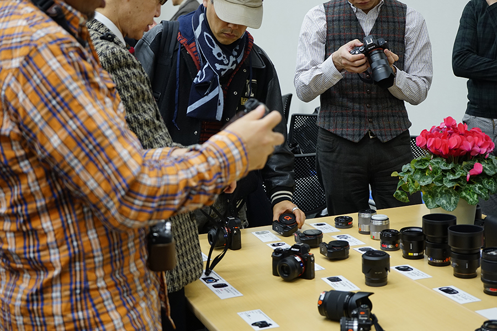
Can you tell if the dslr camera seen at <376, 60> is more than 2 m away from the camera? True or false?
True

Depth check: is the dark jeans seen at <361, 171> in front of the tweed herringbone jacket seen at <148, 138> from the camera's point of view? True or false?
False

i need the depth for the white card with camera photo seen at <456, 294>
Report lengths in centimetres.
It's about 180.4 cm away.

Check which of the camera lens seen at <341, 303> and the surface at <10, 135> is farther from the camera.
The camera lens seen at <341, 303> sits farther back.

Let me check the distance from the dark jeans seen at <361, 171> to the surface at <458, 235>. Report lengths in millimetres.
Best guess: 895 mm.

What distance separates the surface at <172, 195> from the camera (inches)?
It's roughly 53.2 in from the lens.

